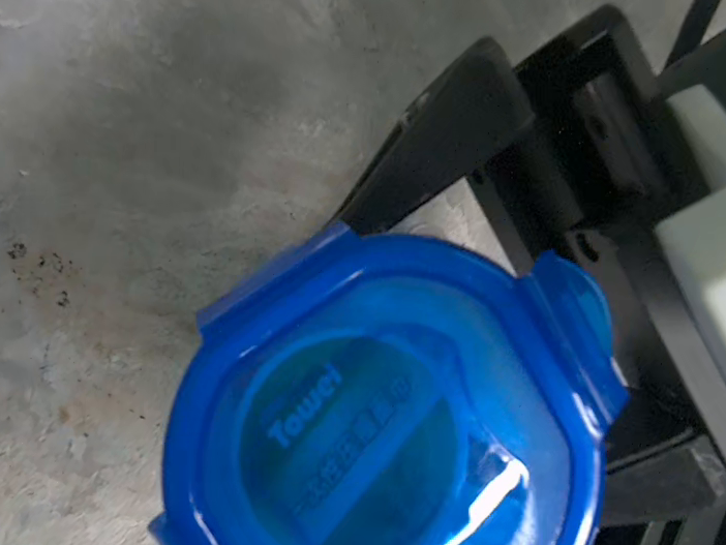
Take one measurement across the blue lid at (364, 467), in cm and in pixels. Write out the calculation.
Real size ≈ 8.7 cm
Edges: (166, 438), (598, 503)
Size in pixels = √((598 - 166)² + (503 - 438)²) = 437 px
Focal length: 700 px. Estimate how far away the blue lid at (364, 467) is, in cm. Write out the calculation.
Depth = focal length × real size / size in pixels = 700 × 8.7 / 437 = 13.9 cm
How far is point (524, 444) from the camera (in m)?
0.141
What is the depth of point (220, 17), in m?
0.280
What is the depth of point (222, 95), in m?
0.279
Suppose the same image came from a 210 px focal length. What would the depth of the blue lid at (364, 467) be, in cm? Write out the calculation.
Depth = focal length × real size / size in pixels = 210 × 8.7 / 437 = 4.2 cm
